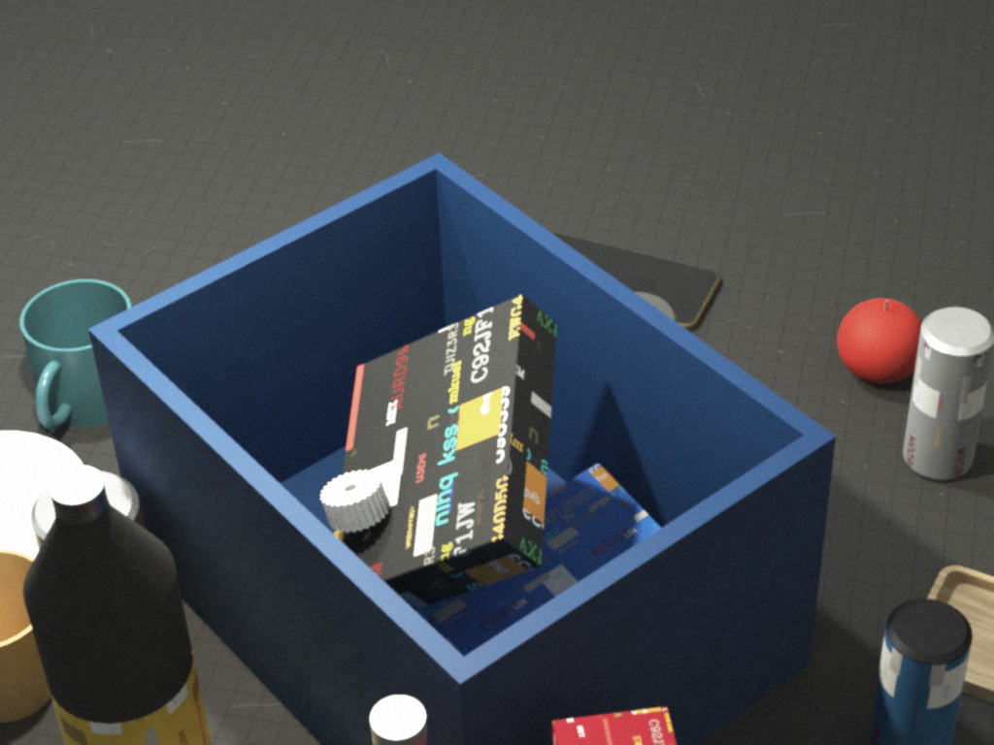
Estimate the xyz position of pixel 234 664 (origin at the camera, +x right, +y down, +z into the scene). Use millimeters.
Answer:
(-185, 205, 1423)

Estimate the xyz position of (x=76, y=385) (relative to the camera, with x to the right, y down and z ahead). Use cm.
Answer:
(-32.8, 1.0, 157.6)

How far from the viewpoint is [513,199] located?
1810mm

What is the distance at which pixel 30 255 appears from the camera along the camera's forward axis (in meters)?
1.771

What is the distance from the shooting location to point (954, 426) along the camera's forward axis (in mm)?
1492

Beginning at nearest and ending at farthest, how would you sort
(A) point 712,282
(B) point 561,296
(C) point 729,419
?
1. (C) point 729,419
2. (B) point 561,296
3. (A) point 712,282

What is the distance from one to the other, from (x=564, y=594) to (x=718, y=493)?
12.4cm

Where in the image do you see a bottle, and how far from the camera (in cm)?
(112, 625), 114.0 cm

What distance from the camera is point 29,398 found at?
1.634m

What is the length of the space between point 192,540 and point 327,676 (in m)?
0.158

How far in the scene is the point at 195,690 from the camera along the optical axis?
1.233 m

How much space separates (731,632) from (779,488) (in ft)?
0.379

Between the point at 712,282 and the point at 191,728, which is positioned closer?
the point at 191,728

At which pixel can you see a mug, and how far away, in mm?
[69, 368], 1564 mm

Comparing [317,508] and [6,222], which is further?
[6,222]

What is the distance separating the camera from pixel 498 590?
136.0 cm

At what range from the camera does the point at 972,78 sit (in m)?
1.929

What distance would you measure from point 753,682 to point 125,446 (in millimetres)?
462

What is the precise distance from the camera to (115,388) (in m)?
1.369
